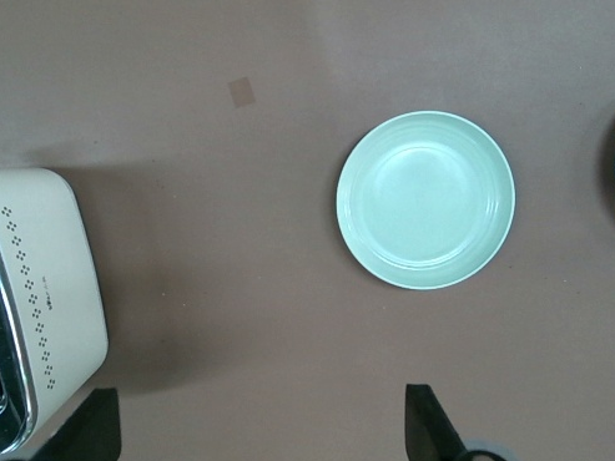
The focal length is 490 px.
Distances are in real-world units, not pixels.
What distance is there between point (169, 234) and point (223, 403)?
0.214 metres

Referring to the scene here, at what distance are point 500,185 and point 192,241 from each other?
14.00 inches

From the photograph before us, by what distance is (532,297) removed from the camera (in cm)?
57.7

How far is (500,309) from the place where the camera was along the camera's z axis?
0.579 metres

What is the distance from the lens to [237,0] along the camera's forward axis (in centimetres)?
52.5

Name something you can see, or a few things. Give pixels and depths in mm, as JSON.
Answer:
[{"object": "pale green plate", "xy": [426, 201], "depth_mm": 553}]

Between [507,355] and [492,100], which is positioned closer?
[492,100]

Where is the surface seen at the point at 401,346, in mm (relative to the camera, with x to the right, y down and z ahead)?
(111, 138, 582)

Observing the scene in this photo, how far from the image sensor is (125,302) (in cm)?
56.7

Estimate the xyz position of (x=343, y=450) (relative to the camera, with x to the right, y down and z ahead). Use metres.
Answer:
(0.044, 0.269, 0.598)

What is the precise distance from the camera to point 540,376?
23.26 inches

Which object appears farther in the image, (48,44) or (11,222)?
(48,44)

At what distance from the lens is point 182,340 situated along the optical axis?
1.888ft

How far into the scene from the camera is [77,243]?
516mm

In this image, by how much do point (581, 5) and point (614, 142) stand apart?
0.159m

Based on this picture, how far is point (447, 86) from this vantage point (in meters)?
0.543

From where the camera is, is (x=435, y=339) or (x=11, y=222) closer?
(x=11, y=222)

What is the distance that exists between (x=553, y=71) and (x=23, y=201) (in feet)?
1.870
